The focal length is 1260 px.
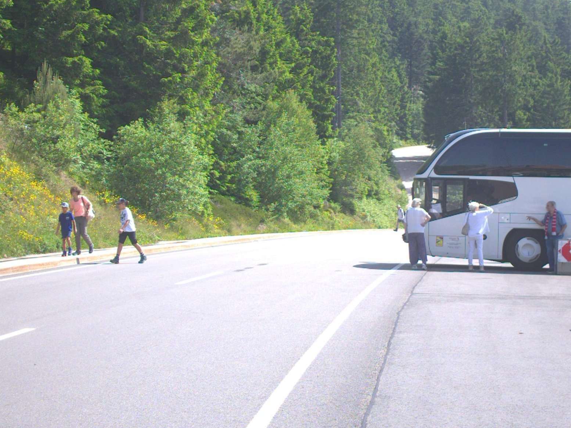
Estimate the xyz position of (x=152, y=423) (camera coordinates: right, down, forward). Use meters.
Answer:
(-0.90, 1.40, 8.49)

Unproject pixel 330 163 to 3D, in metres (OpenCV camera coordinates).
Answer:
(2.66, -2.95, 74.66)

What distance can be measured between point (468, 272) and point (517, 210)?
2.55m

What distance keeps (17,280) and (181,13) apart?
3655 centimetres

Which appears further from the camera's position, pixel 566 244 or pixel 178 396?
pixel 566 244

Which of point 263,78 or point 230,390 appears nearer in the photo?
point 230,390

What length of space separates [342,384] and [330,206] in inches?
2684

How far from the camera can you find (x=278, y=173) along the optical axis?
6867 cm

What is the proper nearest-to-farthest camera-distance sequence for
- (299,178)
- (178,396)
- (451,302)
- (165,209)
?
1. (178,396)
2. (451,302)
3. (165,209)
4. (299,178)

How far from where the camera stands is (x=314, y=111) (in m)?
75.3

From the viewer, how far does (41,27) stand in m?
54.3

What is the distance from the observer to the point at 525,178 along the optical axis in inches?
1178

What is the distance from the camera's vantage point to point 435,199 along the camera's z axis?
3034 centimetres

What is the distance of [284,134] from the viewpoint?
226 ft

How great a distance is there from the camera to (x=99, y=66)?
178 ft

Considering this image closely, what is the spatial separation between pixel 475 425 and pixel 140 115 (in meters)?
51.9

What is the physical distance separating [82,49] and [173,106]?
449 centimetres

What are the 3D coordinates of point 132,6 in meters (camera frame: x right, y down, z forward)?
(-6.87, -9.27, 56.56)

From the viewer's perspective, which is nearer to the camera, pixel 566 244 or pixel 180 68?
pixel 566 244

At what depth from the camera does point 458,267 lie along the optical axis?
3002 centimetres

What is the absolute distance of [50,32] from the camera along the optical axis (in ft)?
176

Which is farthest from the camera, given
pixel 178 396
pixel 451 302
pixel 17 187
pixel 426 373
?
pixel 17 187

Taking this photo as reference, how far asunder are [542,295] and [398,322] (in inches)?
237
